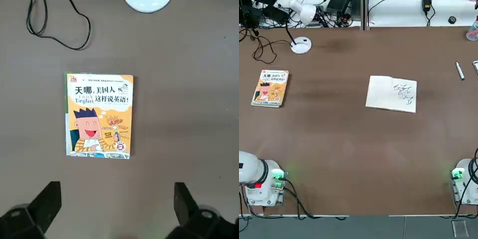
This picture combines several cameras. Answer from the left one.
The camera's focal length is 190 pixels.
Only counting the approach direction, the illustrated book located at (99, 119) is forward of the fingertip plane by thirty-eight centimetres.
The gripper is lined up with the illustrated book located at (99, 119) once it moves eight centimetres left and one centimetre up.
